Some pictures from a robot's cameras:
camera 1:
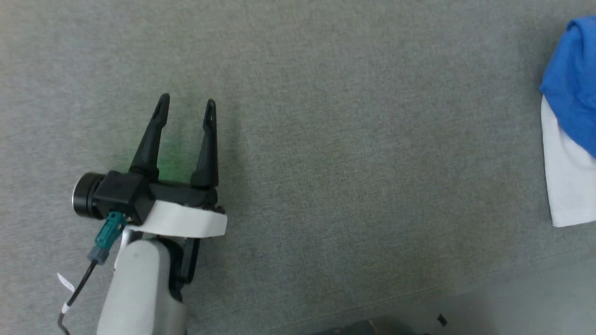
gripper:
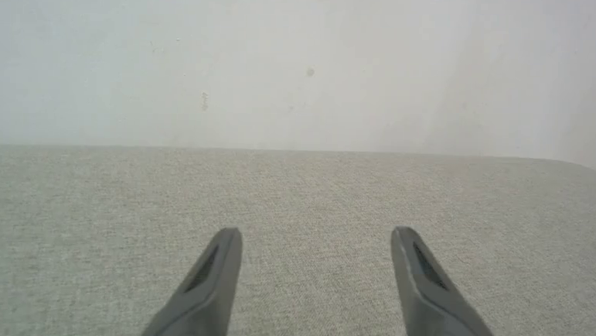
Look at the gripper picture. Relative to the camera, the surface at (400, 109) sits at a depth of 57 cm.
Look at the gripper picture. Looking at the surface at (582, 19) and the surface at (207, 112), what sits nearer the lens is the surface at (207, 112).
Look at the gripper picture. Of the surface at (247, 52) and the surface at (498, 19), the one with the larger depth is the surface at (498, 19).
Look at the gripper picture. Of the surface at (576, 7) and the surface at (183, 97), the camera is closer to the surface at (183, 97).
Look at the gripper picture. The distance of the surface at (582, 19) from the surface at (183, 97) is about 64 cm.
